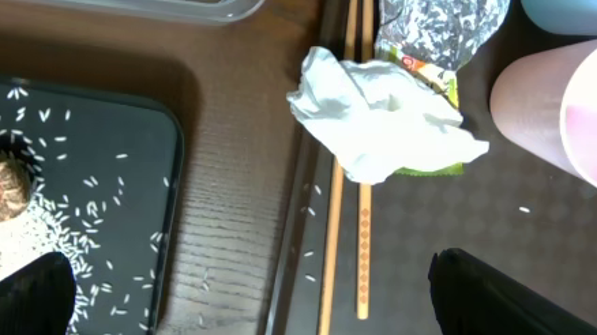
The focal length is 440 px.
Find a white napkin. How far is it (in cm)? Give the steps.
Location: (376, 116)
Opposite edges: (315, 48), (427, 170)
Size in the image = sqrt((427 - 315)**2 + (170 - 48)**2) = 166 px
Actual size ~ 9.6 cm
Distance from the camera = focal length * actual size / size in the image = 440 * 9.6 / 166 = 25.4 cm
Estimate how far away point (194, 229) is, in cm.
28.4
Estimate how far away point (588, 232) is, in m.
0.286
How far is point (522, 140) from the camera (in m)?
0.246
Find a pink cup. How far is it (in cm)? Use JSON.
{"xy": [588, 98], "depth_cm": 23.7}
